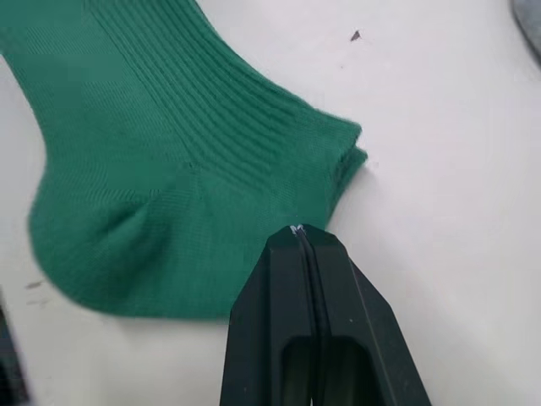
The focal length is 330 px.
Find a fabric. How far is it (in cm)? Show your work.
Location: (183, 156)
Endpoints: (46, 158), (365, 158)
Apparent size = 365 - 46 = 319 px
Physical size: about 11.1 cm
Depth = focal length * physical size / apparent size = 330 * 11.1 / 319 = 11.5 cm
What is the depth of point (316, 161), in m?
0.109
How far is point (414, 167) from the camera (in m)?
0.118
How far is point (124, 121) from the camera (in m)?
0.120
